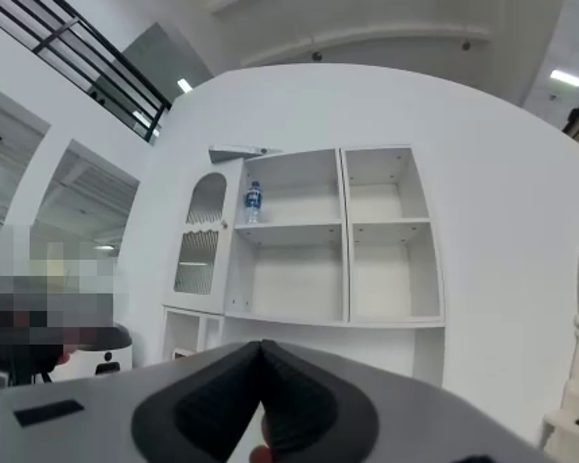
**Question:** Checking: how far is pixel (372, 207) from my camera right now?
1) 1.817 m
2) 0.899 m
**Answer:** 2

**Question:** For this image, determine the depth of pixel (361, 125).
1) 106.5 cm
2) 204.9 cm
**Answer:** 1

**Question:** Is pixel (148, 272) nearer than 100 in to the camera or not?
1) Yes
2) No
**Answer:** 1

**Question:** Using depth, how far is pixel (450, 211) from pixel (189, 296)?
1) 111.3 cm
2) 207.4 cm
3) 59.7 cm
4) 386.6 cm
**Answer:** 1

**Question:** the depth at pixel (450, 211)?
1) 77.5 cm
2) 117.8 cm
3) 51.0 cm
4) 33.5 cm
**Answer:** 1

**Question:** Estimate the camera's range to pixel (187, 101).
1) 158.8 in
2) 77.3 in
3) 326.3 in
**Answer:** 2

